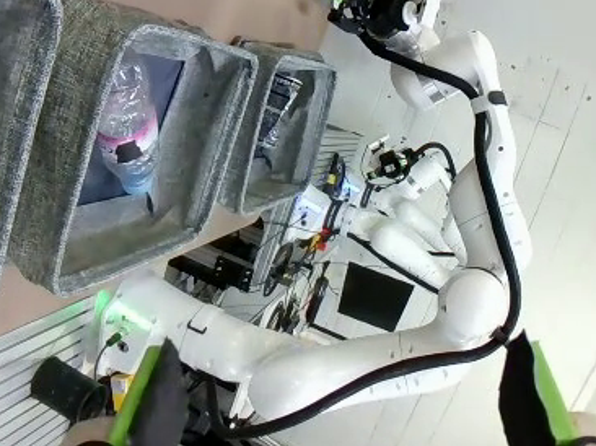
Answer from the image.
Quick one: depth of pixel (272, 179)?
Its depth is about 1.01 m.

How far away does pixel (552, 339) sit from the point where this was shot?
3.65 m.

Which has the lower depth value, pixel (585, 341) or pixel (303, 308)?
Pixel (303, 308) is closer to the camera.

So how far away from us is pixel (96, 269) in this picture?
0.50 m, roughly.

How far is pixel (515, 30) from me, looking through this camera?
Around 3.40 m.

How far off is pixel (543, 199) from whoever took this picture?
It's roughly 3.55 m from the lens.

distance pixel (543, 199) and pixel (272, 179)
roughly 3.00 m

